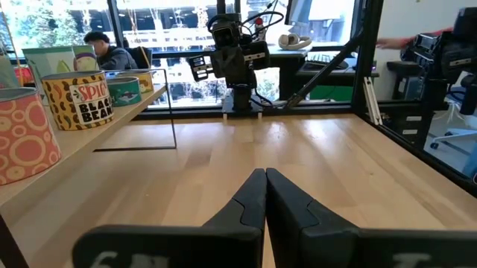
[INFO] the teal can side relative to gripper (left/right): Left
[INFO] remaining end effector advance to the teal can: 26 centimetres
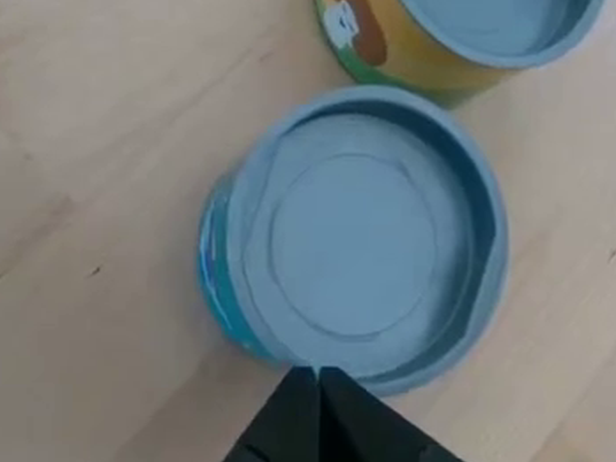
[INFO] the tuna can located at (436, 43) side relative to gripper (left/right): Right
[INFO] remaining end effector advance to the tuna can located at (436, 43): 4 centimetres
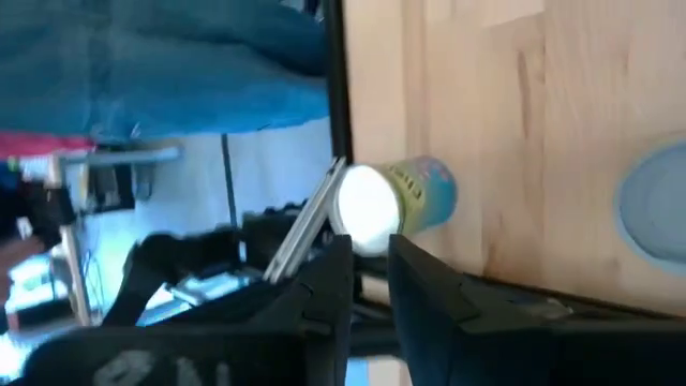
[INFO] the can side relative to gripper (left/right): Right
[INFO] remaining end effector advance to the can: 13 centimetres
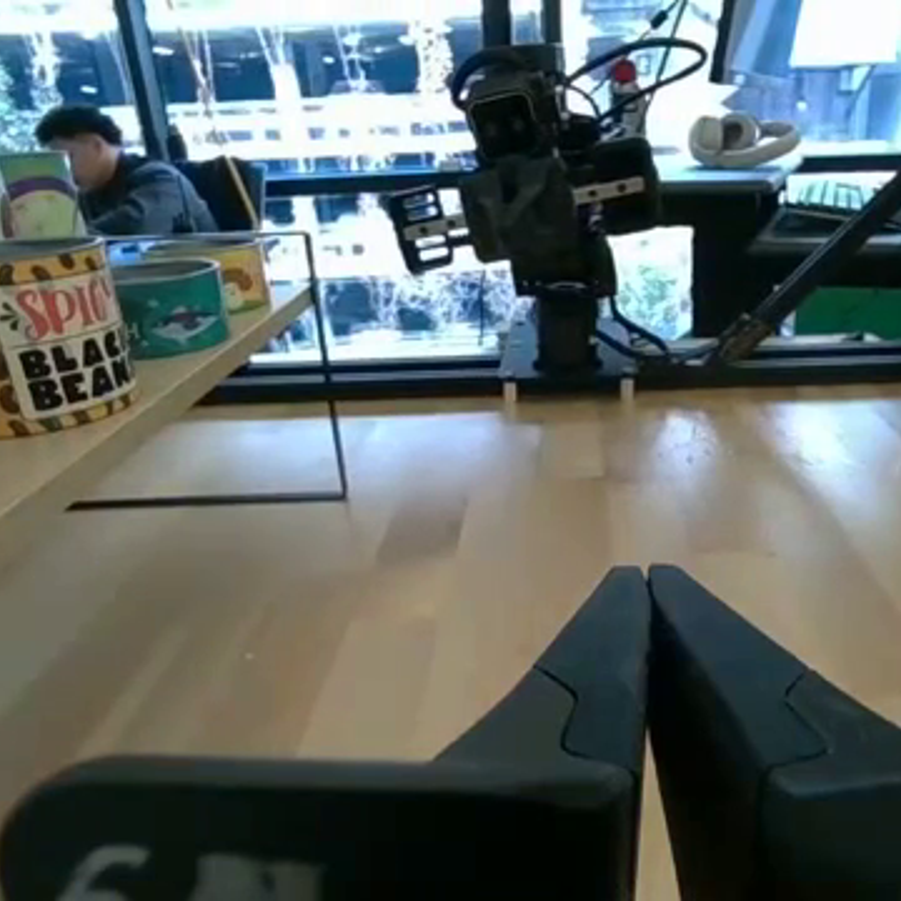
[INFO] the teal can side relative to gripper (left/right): Left
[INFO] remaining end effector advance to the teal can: 26 centimetres
